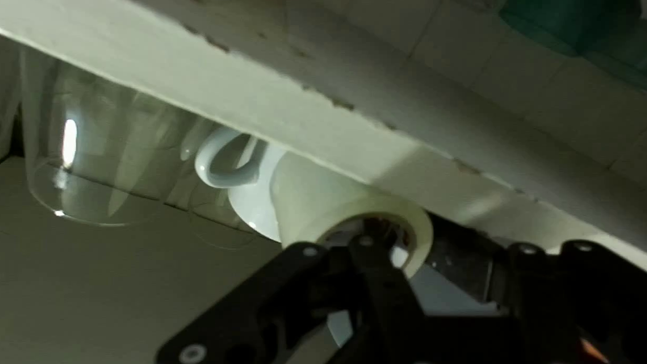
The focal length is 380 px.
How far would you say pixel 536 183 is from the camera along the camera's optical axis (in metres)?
0.16

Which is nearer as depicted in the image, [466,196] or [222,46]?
[222,46]

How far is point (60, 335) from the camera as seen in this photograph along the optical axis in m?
0.29

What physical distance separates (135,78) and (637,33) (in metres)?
0.38

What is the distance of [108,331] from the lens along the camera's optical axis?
1.034 ft

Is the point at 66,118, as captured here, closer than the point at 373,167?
No

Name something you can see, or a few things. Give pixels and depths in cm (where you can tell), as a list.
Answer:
- masking tape (324, 196)
- clear glass (104, 149)
- green cup (570, 18): 33.9 cm
- white mug (253, 201): 24.1 cm
- chipped white shelf board (282, 102): 10.6 cm

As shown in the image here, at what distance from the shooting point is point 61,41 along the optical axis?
0.09 metres

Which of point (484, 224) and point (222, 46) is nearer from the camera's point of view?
point (222, 46)

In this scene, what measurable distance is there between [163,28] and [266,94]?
2.9cm

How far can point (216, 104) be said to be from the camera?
0.343 ft

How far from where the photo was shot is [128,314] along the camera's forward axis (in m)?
0.34

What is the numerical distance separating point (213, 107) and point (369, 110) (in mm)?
45

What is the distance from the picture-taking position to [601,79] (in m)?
0.45

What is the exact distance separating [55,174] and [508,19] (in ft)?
1.30

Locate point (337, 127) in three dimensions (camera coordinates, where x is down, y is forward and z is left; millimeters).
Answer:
(-16, 112, -4)

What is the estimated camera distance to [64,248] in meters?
0.36

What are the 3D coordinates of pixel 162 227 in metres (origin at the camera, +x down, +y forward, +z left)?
(0.052, 0.434, 0.181)
